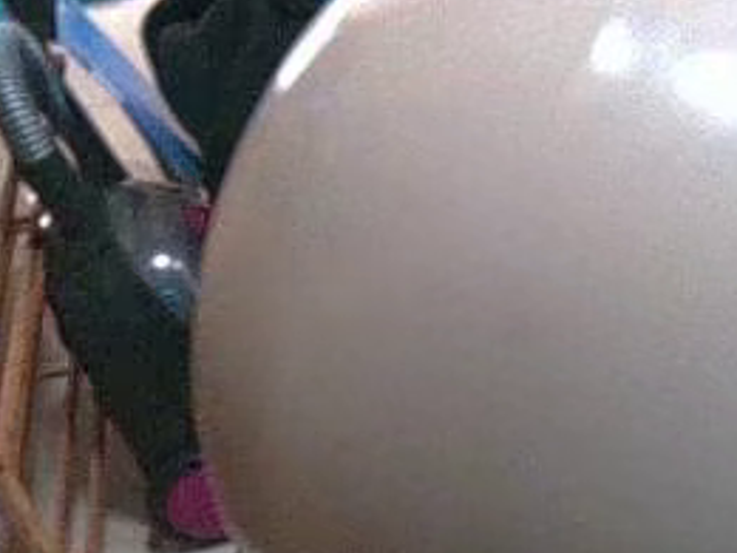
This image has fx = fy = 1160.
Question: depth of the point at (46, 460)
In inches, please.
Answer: The depth is 37.9 in.

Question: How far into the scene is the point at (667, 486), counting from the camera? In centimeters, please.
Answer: Roughly 4.7 cm from the viewpoint.

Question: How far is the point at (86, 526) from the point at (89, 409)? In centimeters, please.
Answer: They're about 10.4 cm apart.

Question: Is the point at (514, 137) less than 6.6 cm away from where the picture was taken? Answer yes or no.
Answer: yes

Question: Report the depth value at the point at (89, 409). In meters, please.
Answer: The camera is 1.006 m from the point at (89, 409).

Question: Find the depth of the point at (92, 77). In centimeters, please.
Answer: Looks like 91.9 cm.

